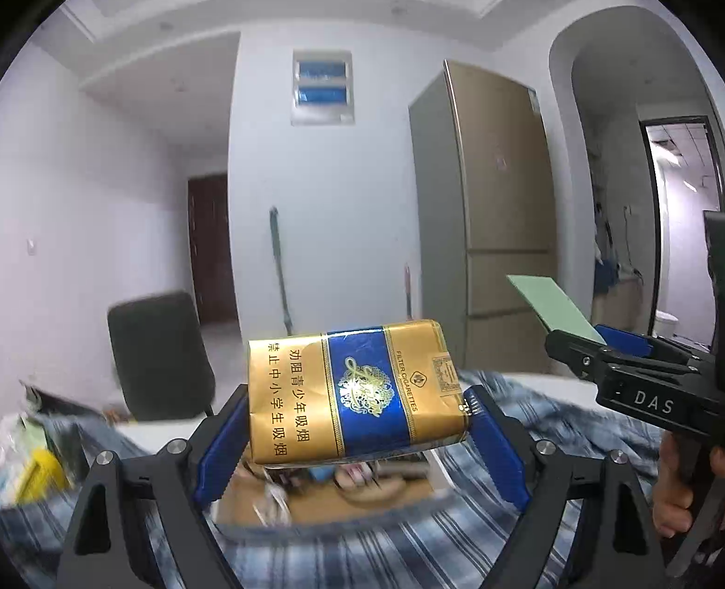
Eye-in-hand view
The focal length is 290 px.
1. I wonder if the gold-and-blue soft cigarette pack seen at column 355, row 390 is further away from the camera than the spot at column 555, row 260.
No.
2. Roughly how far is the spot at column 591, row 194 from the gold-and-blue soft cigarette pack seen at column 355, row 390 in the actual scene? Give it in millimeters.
Around 1853 millimeters.
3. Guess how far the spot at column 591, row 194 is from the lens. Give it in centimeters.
Around 120.6 centimeters.
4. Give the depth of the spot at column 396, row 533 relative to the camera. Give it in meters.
Around 0.213 meters.
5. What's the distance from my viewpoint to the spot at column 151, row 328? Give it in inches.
Around 31.1 inches.
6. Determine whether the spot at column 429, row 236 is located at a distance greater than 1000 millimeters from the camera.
Yes.
